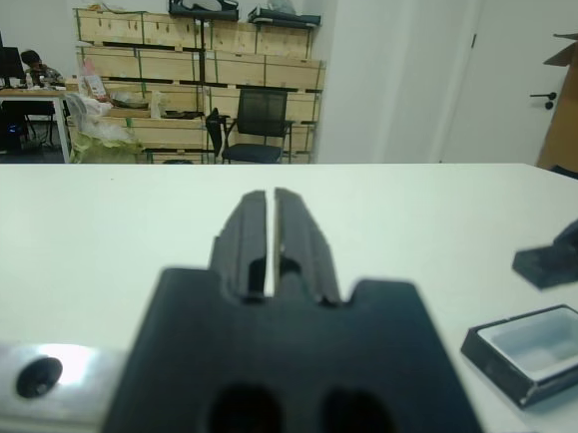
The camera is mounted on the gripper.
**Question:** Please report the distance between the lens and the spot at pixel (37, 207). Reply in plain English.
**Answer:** Seen from the camera, the spot at pixel (37, 207) lies at a depth of 37.5 centimetres.

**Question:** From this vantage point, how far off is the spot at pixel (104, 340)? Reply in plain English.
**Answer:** Relative to the camera, the spot at pixel (104, 340) sits at a depth of 19.2 centimetres.

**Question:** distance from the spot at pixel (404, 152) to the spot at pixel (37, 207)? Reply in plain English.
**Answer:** The spot at pixel (404, 152) and the spot at pixel (37, 207) are 320.4 centimetres apart.

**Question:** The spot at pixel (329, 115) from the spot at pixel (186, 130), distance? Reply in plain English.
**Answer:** The direct distance between the spot at pixel (329, 115) and the spot at pixel (186, 130) works out to 133.0 centimetres.

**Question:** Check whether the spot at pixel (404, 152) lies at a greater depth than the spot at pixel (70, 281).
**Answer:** yes

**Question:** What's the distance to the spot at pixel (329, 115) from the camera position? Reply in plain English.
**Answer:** Looking through the camera, the spot at pixel (329, 115) is about 282.5 centimetres away.

